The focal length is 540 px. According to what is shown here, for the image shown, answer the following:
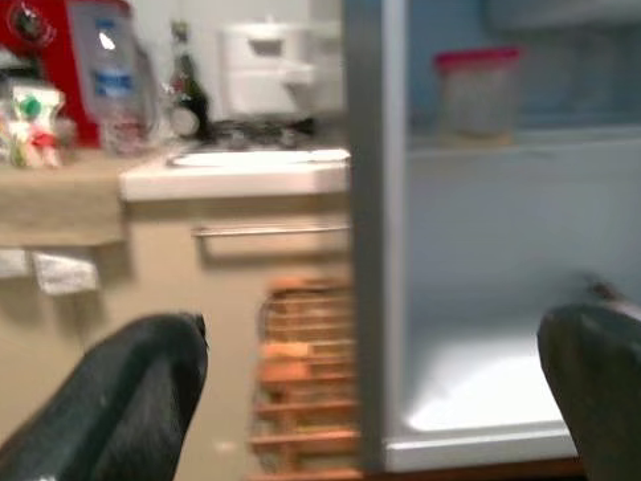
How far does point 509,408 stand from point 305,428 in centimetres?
16.9

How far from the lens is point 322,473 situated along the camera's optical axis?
1.297 feet

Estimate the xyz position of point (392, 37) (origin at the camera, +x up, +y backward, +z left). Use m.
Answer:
(0.112, -0.304, -0.040)

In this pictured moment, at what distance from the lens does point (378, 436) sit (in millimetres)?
379

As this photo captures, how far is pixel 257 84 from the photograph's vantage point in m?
0.96

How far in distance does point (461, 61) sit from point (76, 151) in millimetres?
735

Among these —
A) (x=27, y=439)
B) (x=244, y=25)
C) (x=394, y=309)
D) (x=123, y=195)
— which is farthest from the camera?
(x=244, y=25)

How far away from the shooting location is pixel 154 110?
3.651ft

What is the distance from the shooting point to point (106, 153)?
89.2 cm

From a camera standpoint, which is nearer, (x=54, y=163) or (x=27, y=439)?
(x=27, y=439)

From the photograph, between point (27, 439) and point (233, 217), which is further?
point (233, 217)

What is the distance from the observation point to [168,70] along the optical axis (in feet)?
3.67

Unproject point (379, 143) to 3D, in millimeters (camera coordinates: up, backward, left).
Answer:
(57, -322, -35)

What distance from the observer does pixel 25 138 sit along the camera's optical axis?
2.556 feet

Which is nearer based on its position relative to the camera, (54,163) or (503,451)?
(503,451)

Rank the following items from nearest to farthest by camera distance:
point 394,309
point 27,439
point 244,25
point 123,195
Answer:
1. point 27,439
2. point 394,309
3. point 123,195
4. point 244,25

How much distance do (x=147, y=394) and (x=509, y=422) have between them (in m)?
0.37

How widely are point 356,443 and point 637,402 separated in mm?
335

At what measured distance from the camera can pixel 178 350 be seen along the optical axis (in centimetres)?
8.5

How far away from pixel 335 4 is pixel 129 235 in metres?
0.55

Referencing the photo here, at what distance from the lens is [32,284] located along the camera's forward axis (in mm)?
764

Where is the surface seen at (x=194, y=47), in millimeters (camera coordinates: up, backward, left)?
(388, -1109, 255)

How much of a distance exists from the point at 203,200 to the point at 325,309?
0.740 ft
